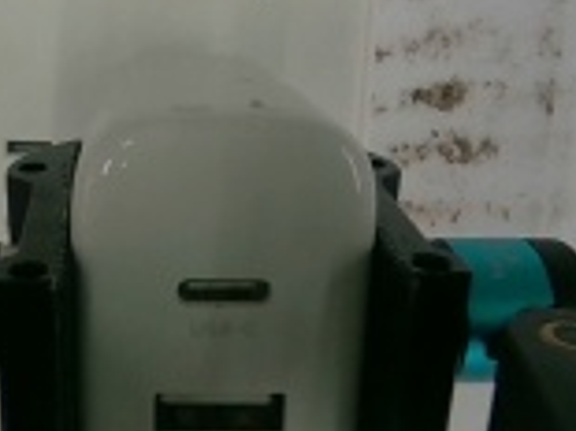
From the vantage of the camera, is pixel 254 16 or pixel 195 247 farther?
pixel 254 16

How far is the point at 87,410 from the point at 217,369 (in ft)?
0.047

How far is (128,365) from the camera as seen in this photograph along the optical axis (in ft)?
0.273

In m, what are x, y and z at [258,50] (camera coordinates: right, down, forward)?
(-0.005, -0.026, 0.129)

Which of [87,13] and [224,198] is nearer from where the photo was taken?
[224,198]

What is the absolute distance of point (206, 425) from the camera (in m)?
0.087

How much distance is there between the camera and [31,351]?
0.247 ft

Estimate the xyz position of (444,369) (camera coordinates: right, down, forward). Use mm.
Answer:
(15, 15, 85)

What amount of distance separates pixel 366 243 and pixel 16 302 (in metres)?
0.036

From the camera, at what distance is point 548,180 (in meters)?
0.175

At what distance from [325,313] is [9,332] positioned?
3.2 cm

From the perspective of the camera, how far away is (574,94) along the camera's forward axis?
0.561 feet

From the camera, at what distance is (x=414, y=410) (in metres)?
0.086

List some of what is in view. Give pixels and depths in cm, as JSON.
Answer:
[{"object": "white USB charger", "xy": [224, 347], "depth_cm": 8.5}]

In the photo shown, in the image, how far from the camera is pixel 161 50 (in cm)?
12.6

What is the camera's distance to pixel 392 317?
0.085 meters

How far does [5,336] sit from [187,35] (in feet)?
0.219

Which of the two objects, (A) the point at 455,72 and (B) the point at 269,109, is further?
(A) the point at 455,72
